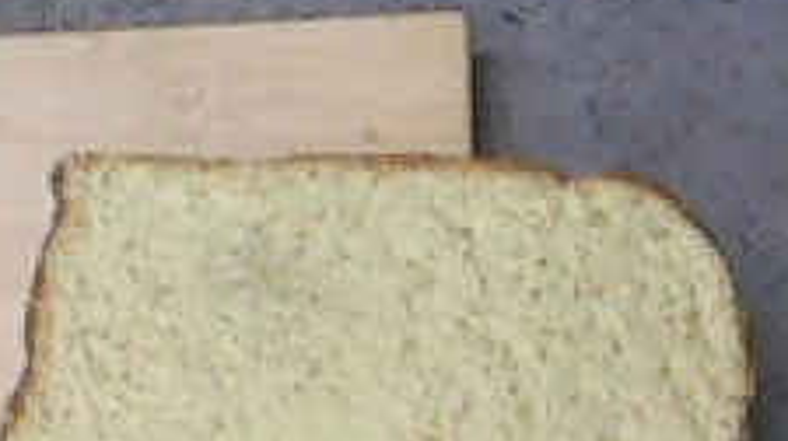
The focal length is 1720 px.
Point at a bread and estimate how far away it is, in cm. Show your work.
Pixel: (313, 376)
Opposite edges: (8, 411), (747, 411)
Size in the image = 747 - 8 = 739 px
Real size ≈ 13.8 cm
Depth = focal length * real size / size in the image = 1720 * 13.8 / 739 = 32.1 cm
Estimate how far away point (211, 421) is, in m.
0.32
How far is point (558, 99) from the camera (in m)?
0.41
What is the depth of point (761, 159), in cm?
39.6
